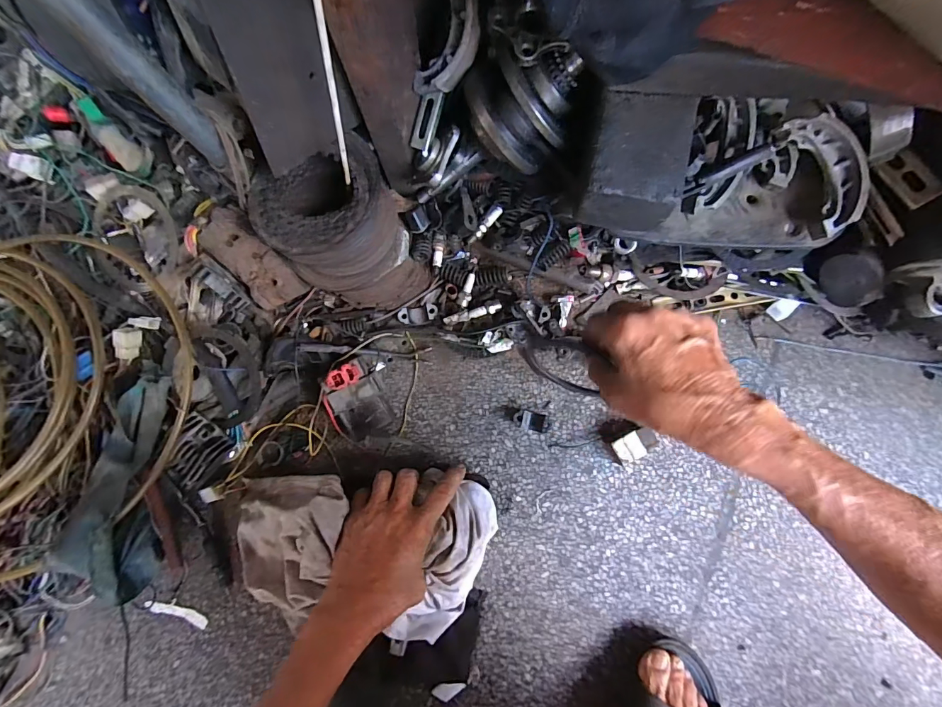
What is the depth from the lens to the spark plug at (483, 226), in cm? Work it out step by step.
Edge pixels: (500, 205), (468, 244)
Real span across the line of sight ≈ 5.6 cm
Apparent span = sqrt((500 - 468)^2 + (244 - 205)^2) = 50 px
Focal length ≈ 420 px
Depth = focal length * real span / apparent span = 420 * 5.6 / 50 = 47.0 cm
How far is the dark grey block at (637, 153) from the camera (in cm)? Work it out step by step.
Edge pixels: (649, 94), (623, 233)
Real span across the line of sight ≈ 11.6 cm
Apparent span = sqrt((649 - 623)^2 + (233 - 94)^2) = 141 px
Depth = focal length * real span / apparent span = 420 * 11.6 / 141 = 34.6 cm
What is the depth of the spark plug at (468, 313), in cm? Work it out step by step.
Edge pixels: (444, 324), (501, 304)
Real span across the line of sight ≈ 6.8 cm
Apparent span = sqrt((501 - 444)^2 + (324 - 304)^2) = 60 px
Depth = focal length * real span / apparent span = 420 * 6.8 / 60 = 47.6 cm
